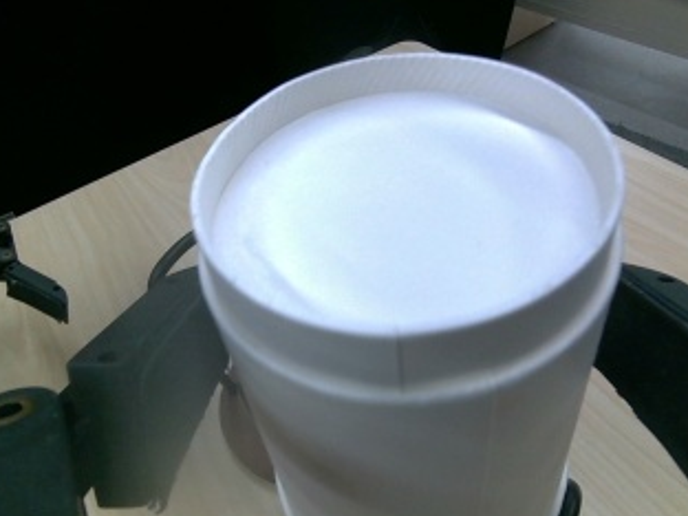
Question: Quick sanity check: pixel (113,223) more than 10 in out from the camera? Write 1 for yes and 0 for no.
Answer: 1

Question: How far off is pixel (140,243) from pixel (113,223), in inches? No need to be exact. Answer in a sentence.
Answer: The real-world distance between pixel (113,223) and pixel (140,243) is approximately 2 in.

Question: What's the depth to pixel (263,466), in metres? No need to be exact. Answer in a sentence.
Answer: Along the camera's viewing axis, pixel (263,466) is 0.27 m out.

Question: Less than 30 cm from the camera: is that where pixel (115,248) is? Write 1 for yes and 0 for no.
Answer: 0

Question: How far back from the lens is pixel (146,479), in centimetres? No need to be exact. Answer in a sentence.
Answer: Relative to the camera, pixel (146,479) sits at a depth of 7 cm.

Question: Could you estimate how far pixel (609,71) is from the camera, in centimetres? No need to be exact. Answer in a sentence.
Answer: The depth of pixel (609,71) is 160 cm.

